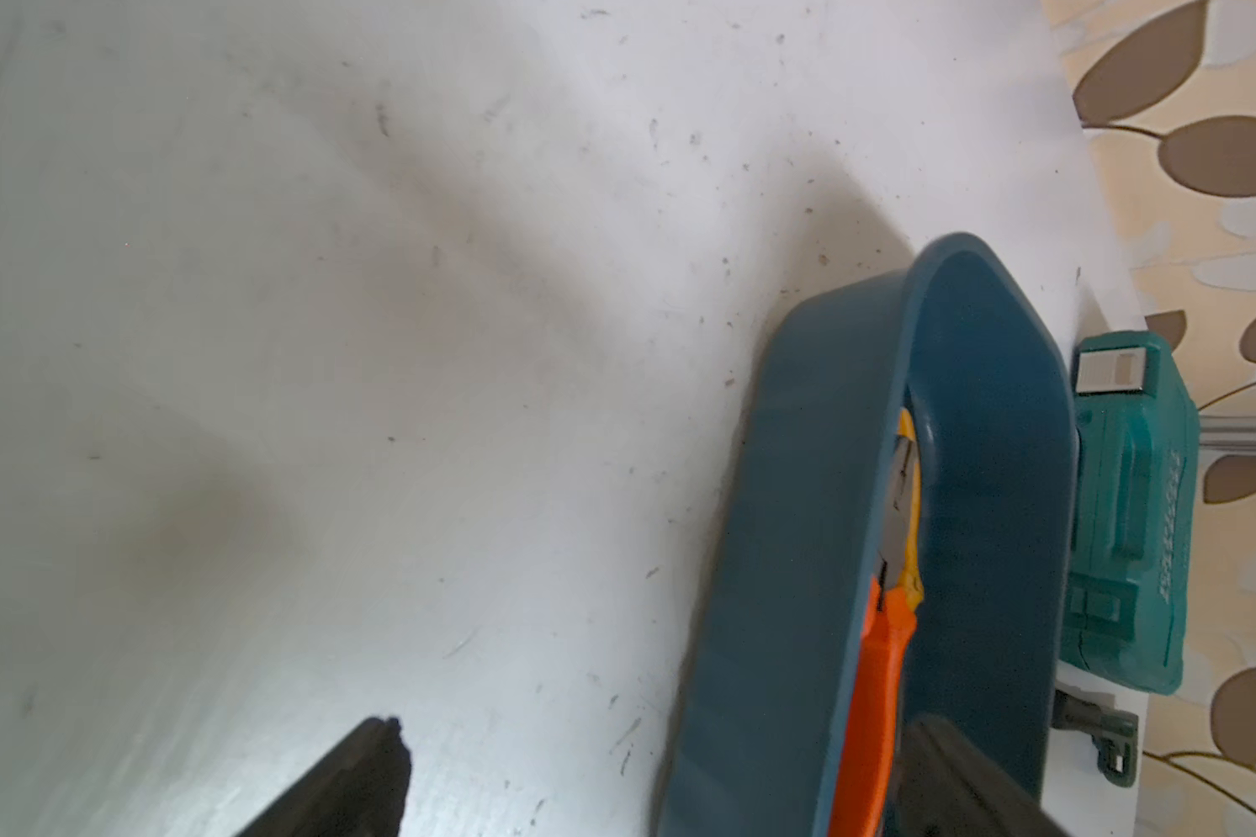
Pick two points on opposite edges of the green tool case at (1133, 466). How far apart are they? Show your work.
Physical size ≈ 23.9 cm
Edge pixels: (1122, 683), (1141, 332)
Size in the image = √((1141 - 1122)² + (683 - 332)²) = 352 px
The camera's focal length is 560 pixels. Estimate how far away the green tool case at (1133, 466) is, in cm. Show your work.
Distance from the camera = focal length · physical size / size in the image = 560 · 23.9 / 352 = 38.0 cm
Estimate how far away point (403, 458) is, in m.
0.14
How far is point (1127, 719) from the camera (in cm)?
51.0
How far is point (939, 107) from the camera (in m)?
0.31
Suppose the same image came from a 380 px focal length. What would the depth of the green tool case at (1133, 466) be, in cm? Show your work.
Distance from the camera = focal length · physical size / size in the image = 380 · 23.9 / 352 = 25.8 cm
